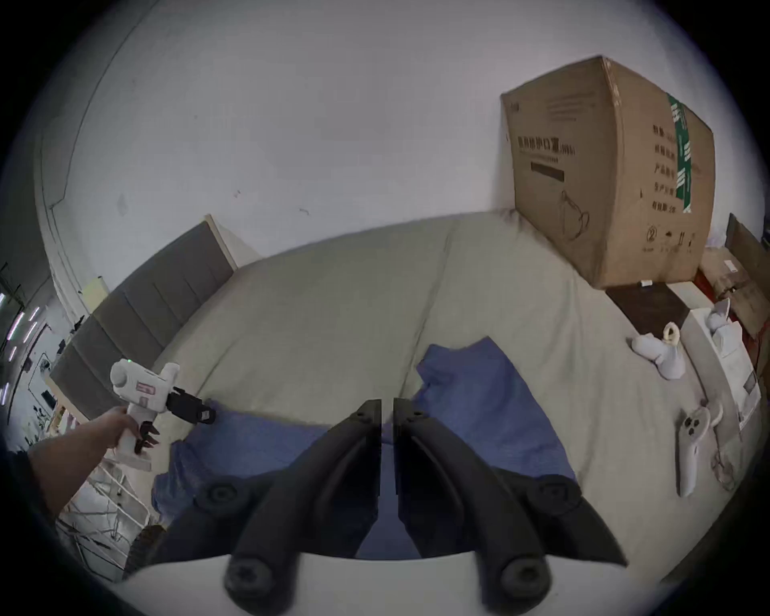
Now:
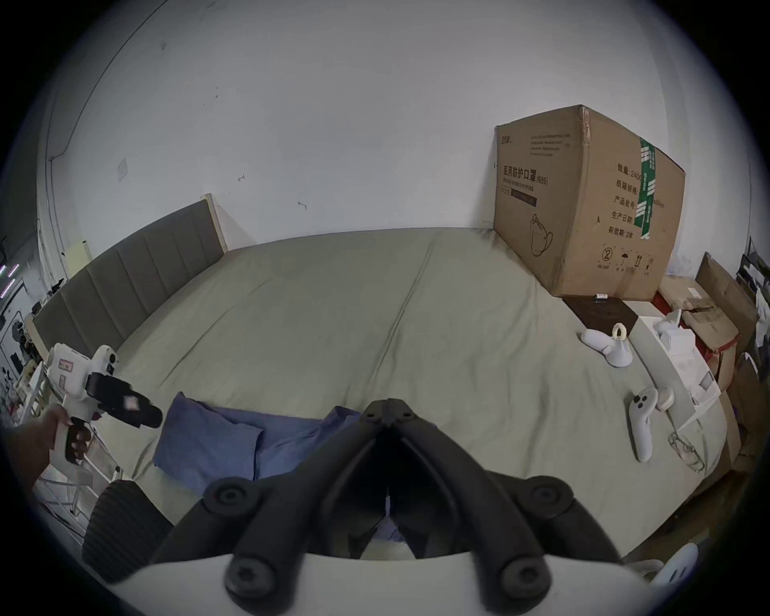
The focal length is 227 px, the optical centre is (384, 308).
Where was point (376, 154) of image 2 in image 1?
[374, 143]
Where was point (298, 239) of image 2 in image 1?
[306, 247]
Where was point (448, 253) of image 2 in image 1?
[470, 245]
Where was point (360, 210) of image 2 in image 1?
[367, 207]
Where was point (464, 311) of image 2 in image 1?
[496, 323]
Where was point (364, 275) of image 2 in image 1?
[376, 285]
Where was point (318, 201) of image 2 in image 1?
[320, 204]
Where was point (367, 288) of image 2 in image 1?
[380, 302]
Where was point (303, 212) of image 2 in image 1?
[307, 218]
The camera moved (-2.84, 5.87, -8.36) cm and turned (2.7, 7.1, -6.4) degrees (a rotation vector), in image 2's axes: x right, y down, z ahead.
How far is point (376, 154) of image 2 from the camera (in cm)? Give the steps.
In image 1: (374, 143)
Lens distortion: too large to triangulate
Estimated depth ≈ 85.1 cm
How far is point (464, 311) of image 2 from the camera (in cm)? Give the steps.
In image 1: (496, 323)
Lens distortion: too large to triangulate
Estimated depth ≈ 47.8 cm
